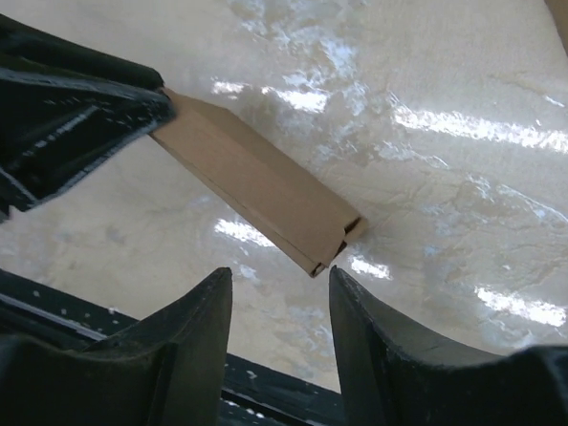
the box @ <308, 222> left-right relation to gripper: right
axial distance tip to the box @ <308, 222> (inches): 1.5
